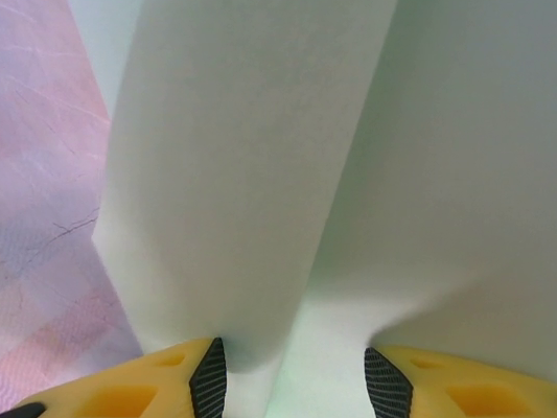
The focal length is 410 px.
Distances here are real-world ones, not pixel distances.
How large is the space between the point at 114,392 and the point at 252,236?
3.5 cm

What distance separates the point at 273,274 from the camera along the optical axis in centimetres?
8.2

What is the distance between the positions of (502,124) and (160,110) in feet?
0.176

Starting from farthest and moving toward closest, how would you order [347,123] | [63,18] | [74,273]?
1. [74,273]
2. [63,18]
3. [347,123]

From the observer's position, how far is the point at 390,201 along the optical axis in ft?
0.221

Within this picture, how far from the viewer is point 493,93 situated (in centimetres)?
5.3

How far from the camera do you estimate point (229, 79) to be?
0.208 feet

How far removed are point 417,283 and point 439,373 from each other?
0.051 feet

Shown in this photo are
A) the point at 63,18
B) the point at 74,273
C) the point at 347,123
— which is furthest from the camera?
the point at 74,273

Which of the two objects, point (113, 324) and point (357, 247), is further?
point (113, 324)

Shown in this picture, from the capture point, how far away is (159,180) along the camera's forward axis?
78mm

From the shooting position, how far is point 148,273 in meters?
0.092

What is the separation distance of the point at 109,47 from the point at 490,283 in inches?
3.05

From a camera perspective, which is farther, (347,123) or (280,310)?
(280,310)

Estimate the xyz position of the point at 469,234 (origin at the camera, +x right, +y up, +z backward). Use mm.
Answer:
(31, -4, -64)

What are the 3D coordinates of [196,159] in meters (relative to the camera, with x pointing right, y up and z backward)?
(-0.014, 0.009, -0.073)

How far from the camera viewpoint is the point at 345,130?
62 mm

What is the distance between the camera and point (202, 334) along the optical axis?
0.097 meters

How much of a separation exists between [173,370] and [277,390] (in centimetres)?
4.2

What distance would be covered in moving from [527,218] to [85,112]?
0.312 feet

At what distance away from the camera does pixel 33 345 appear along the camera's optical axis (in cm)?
21.5

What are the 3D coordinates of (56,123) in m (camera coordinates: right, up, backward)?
(-0.057, 0.022, -0.107)

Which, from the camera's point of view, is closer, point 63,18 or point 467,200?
point 467,200
